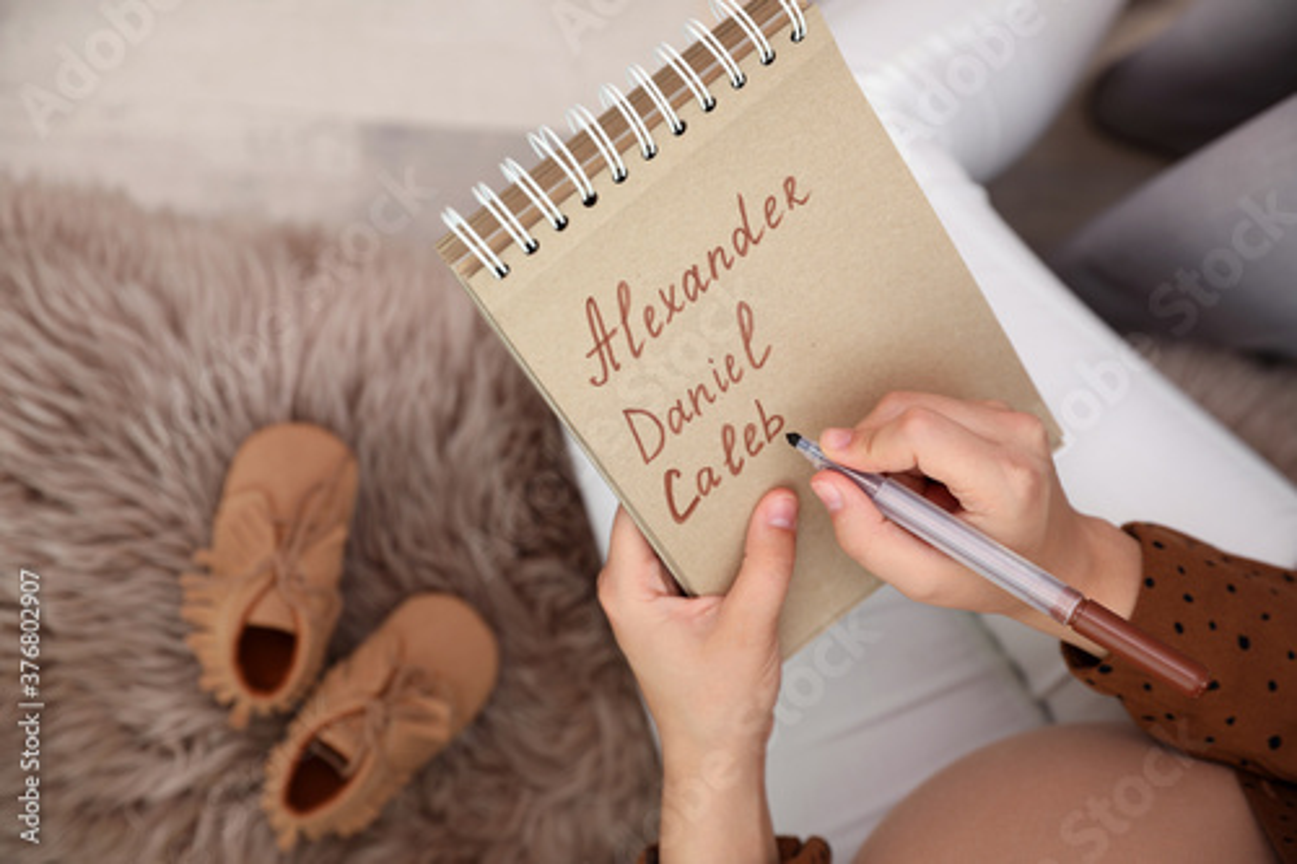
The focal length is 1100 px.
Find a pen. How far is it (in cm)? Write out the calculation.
Pixel: (1018, 574)
Edges: (789, 434), (1204, 688)
Size in pixels = sqrt((1204 - 789)^2 + (688 - 434)^2) = 487 px
True size: about 12.0 cm
Distance from the camera = focal length * true size / size in pixels = 1100 * 12.0 / 487 = 27.1 cm
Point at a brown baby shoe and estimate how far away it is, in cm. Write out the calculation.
Pixel: (273, 569)
Edges: (237, 727), (304, 424)
Size in pixels = sqrt((304 - 237)^2 + (727 - 424)^2) = 310 px
True size: about 13.4 cm
Distance from the camera = focal length * true size / size in pixels = 1100 * 13.4 / 310 = 47.5 cm
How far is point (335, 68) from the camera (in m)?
0.64
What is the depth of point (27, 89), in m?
0.62
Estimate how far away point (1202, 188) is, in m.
0.47
